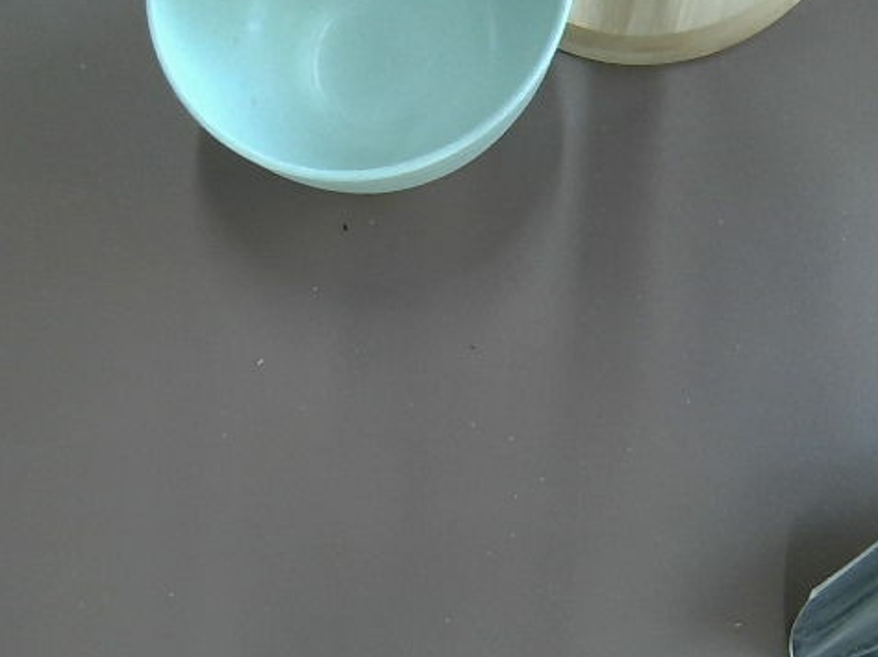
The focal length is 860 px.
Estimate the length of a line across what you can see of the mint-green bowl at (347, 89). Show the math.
Actual size ≈ 11.2 cm
Opposite edges: (175, 90), (536, 90)
Size in pixels = 536 − 175 = 361 px
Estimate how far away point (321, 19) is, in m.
0.32
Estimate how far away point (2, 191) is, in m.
0.33
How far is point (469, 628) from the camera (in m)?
0.30
